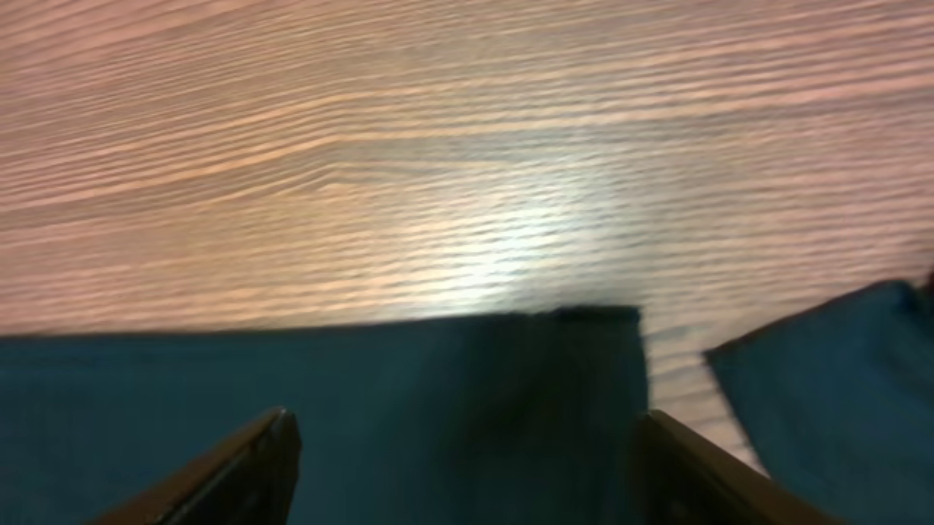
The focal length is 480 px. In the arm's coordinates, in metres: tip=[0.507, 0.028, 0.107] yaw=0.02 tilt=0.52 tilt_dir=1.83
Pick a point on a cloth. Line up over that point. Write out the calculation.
Cloth: pixel (469, 413)
Where the gripper would land: (498, 359)
Offset right in the picture ~ -0.012 m
Offset up in the picture ~ -0.024 m
Picture right, in the arm's axes = (cos(yaw), sin(yaw)) = (cos(0.02), sin(0.02)) = (1.000, 0.020)
Picture up, in the arm's axes = (-sin(yaw), cos(yaw)) = (-0.020, 1.000)
Move = offset right * picture right + offset up * picture up = -0.012 * (1.000, 0.020) + (-0.024) * (-0.020, 1.000) = (-0.012, -0.024) m
Goal = tip + move = (0.507, 0.028) + (-0.012, -0.024) = (0.495, 0.004) m
Length of the move = sqrt((-0.012)**2 + (-0.024)**2) = 0.027 m
Lined up before moving (within 0.02 m)? 0.027 >= 0.02, so no
